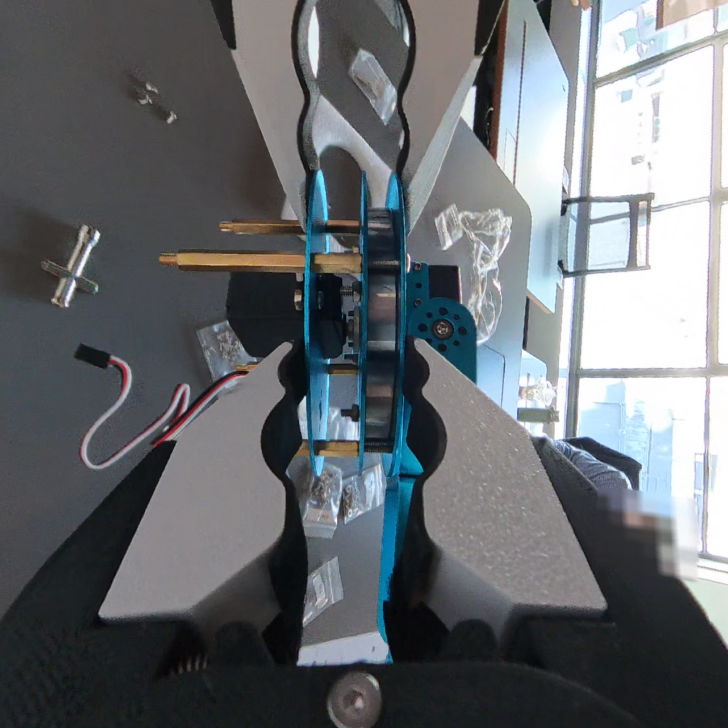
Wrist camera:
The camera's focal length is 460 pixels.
- Guess how far the point at (634, 198) is from the lens.
- 8.2ft.
- How far off is the point at (707, 400) from the point at (651, 421)?
- 1.1ft.
- What's nearer the camera in this picture, the point at (707, 400) or the point at (562, 357)?
- The point at (707, 400).
- please estimate depth for the point at (321, 655)
- 1.3ft.
- In this image, is the point at (651, 421) over 20ft away from the camera?
- No.
